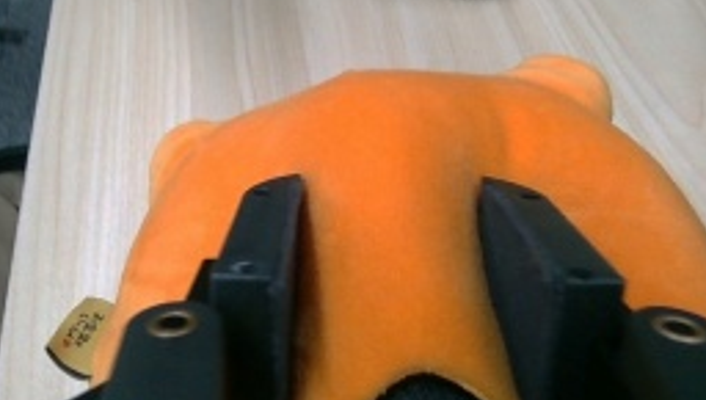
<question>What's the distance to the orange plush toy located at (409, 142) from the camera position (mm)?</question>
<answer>The camera is 118 millimeters from the orange plush toy located at (409, 142).</answer>
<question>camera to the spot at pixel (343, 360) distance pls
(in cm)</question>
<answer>It's roughly 8.6 centimeters from the lens.</answer>
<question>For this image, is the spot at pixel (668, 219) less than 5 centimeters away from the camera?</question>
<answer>No</answer>
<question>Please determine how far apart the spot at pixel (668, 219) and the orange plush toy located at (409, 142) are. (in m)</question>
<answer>approx 0.050 meters</answer>
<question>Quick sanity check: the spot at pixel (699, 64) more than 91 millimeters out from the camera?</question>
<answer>Yes</answer>
